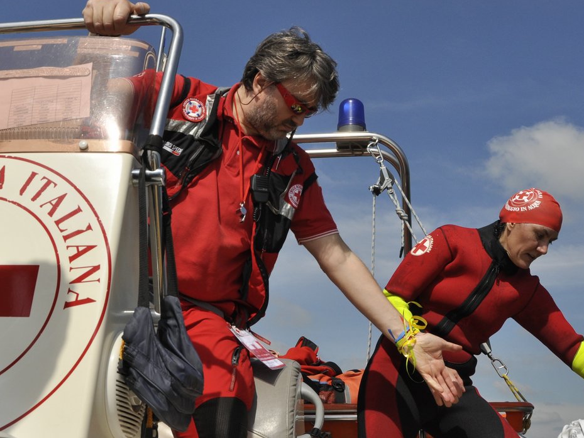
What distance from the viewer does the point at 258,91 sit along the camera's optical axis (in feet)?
8.61

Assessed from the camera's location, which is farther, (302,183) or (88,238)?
(302,183)

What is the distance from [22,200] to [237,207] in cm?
66

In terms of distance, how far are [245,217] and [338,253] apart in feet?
1.41

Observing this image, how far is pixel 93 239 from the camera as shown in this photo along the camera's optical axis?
204 centimetres

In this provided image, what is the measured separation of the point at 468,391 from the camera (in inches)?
113

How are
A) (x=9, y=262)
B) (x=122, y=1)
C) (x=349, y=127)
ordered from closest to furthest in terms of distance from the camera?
1. (x=9, y=262)
2. (x=122, y=1)
3. (x=349, y=127)

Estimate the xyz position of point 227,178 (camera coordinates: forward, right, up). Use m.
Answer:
(2.53, -0.20, 0.12)

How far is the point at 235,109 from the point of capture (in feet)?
8.81

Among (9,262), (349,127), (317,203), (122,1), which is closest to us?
(9,262)

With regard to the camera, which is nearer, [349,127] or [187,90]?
[187,90]

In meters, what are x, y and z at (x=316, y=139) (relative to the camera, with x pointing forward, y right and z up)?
(3.94, 0.12, 0.38)

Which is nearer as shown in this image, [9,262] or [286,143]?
[9,262]

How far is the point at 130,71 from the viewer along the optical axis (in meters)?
2.27

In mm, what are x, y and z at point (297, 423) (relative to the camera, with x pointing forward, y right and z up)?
(2678, 17, -650)

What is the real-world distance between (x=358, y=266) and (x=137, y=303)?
0.89 meters

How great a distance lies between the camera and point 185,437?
2301mm

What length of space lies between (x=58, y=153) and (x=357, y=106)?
220 centimetres

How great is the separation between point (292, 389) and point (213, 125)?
84 centimetres

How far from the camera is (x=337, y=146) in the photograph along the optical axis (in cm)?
402

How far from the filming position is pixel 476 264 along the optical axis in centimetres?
297

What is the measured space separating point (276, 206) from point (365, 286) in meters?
0.41

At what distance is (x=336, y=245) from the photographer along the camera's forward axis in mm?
2819
